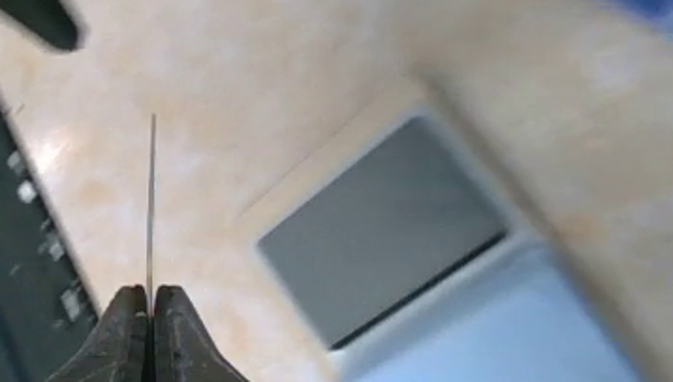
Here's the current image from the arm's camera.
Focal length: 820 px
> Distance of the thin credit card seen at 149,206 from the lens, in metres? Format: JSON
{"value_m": 0.371}
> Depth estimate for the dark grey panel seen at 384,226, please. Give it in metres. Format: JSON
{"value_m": 0.318}
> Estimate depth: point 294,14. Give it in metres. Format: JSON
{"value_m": 0.335}
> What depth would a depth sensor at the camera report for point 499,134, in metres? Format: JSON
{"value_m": 0.308}
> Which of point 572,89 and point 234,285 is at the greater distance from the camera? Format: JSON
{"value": "point 234,285"}
